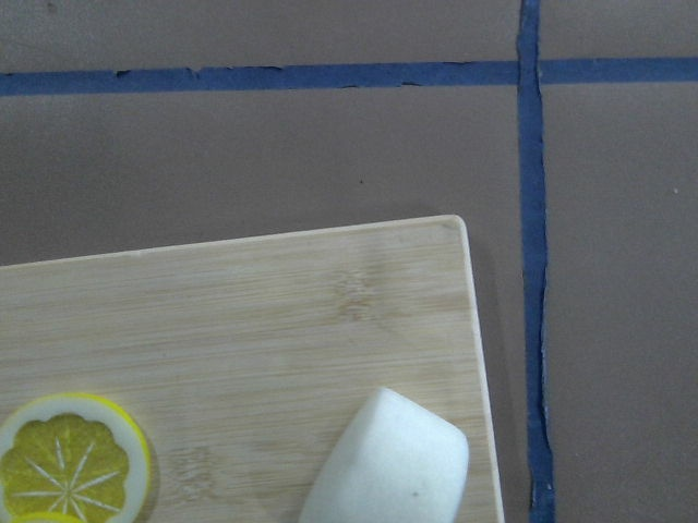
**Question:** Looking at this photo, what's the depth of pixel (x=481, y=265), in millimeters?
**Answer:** 196 millimeters

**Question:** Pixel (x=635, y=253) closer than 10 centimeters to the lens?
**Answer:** no

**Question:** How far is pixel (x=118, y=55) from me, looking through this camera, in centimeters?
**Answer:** 20.6 centimeters

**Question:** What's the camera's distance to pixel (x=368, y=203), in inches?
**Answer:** 7.8 inches

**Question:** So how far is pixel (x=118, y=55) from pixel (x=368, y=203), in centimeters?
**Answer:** 11.9 centimeters

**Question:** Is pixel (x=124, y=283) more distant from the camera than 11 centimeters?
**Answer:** yes

